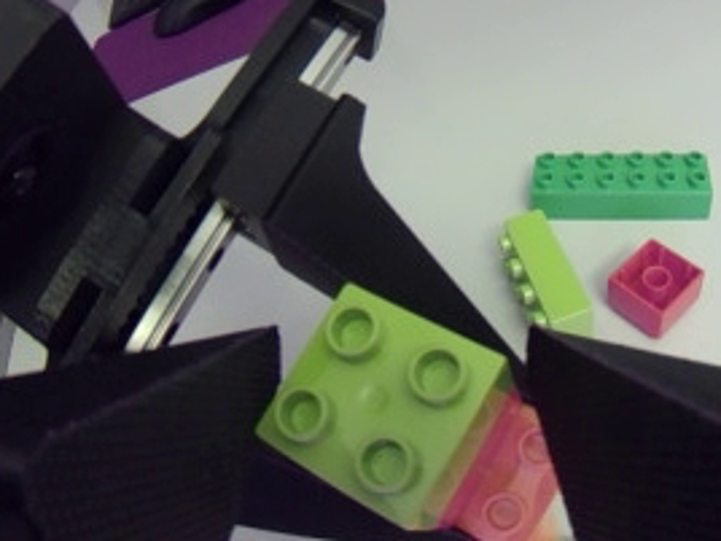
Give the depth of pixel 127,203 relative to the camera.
I'd estimate 10.8 cm.
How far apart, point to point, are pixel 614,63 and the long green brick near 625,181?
Just about 14.7 cm.
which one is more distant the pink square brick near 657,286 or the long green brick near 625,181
The long green brick sits farther back.
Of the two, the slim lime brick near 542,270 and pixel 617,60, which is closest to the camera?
the slim lime brick near 542,270
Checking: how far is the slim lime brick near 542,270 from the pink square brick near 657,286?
It comes to 5.5 cm.
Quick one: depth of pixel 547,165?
Looks like 30.8 cm.
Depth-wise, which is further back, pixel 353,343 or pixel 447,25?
Looks like pixel 447,25.
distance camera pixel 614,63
About 38.6 cm.
